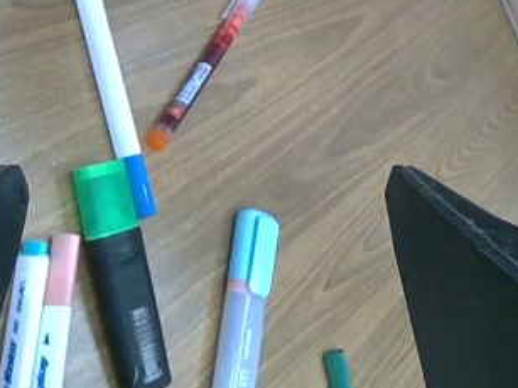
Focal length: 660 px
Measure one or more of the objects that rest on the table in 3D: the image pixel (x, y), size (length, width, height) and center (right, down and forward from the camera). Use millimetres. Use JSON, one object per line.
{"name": "black marker green cap", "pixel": [105, 198], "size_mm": [32, 23, 17], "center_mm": [-72, 3, 303]}

